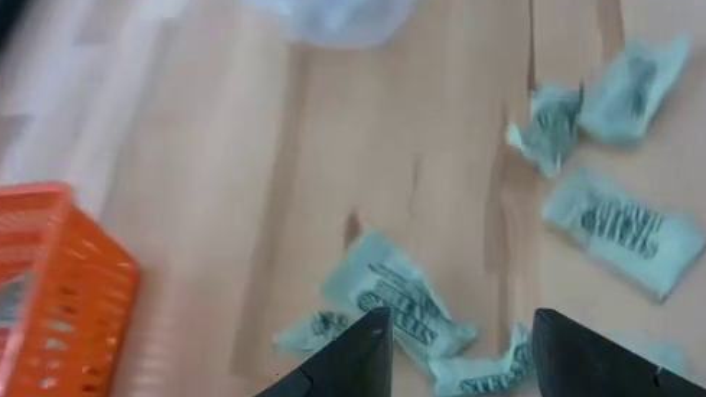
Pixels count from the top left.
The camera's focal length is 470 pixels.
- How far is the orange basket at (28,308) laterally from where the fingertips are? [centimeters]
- 15.2 centimeters to the left
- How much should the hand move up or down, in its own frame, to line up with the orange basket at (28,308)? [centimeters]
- 2.2 centimeters down
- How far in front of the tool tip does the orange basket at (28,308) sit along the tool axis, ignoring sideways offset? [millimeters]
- 52 millimeters
